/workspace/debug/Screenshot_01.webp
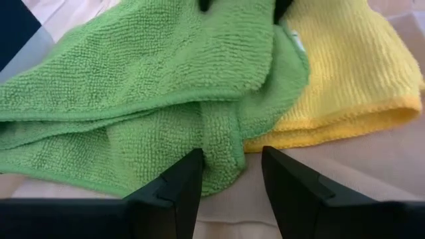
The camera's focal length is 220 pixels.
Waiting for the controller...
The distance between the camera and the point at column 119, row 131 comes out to 14 cm.
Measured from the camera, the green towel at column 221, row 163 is 12 cm away.
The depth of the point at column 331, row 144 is 13 cm.
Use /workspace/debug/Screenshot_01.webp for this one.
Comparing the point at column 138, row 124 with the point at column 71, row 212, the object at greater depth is the point at column 138, row 124.
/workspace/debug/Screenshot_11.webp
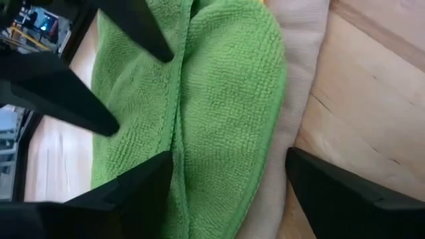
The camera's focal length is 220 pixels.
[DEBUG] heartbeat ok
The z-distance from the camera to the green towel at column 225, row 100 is 11 cm.
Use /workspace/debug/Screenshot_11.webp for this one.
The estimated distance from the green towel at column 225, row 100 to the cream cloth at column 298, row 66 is 5 cm.
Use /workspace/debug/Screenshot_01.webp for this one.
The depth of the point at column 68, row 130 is 15 cm.
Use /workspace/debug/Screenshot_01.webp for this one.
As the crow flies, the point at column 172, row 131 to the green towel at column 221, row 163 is 4 cm.
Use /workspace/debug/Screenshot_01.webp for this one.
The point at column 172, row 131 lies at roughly 13 cm from the camera.
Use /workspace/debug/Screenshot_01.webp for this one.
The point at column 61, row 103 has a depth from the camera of 15 cm.
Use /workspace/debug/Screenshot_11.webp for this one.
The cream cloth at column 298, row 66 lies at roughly 12 cm from the camera.
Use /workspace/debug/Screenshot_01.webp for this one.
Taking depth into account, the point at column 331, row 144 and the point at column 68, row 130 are 18 cm apart.
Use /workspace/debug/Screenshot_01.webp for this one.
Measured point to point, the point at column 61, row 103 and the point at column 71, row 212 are 15 cm apart.
